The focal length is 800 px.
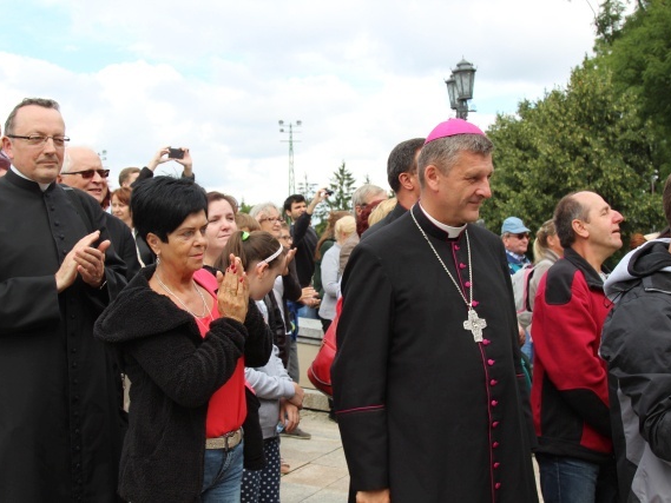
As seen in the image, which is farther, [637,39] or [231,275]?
[637,39]

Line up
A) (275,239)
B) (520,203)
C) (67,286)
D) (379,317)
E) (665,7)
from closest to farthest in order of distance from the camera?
(379,317), (67,286), (275,239), (665,7), (520,203)

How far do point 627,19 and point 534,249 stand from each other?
2642 centimetres

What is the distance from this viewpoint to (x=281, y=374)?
4173 millimetres

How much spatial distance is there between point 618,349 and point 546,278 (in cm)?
111

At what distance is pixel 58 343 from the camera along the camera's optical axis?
3.41 meters

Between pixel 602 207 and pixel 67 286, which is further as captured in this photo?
pixel 602 207

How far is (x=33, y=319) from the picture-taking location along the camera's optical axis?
10.6 feet

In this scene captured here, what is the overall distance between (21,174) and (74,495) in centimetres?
144

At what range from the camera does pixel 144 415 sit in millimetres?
2898

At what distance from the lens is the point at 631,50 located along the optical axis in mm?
27050

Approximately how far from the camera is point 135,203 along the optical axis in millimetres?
3150

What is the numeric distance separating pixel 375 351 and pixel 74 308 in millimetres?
1457

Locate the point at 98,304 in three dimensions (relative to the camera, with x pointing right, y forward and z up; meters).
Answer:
(-1.06, 3.55, -0.24)

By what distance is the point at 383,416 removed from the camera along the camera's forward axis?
2.82 m

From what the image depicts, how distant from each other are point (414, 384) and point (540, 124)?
32.1m

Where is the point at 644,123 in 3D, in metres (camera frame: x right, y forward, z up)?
(10.96, 28.39, 4.56)

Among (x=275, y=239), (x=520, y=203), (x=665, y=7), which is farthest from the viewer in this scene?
(x=520, y=203)

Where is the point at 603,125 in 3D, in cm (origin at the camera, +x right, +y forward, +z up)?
(1006, 3007, 474)

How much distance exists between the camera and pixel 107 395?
351cm

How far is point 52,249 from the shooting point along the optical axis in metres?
3.52

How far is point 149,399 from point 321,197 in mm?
5942
